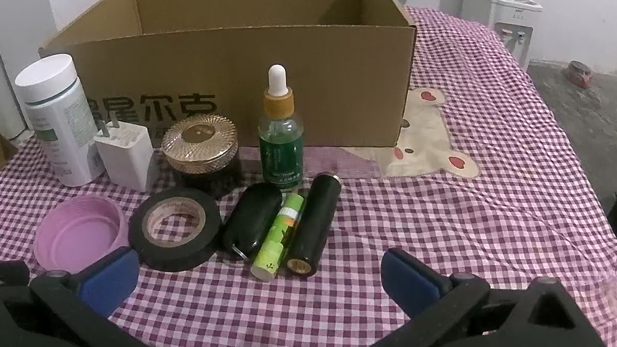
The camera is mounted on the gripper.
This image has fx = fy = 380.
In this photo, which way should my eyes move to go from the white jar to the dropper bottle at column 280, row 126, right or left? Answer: right
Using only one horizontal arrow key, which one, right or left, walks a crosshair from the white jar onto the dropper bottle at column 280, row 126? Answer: right
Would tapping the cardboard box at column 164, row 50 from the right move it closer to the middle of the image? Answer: no
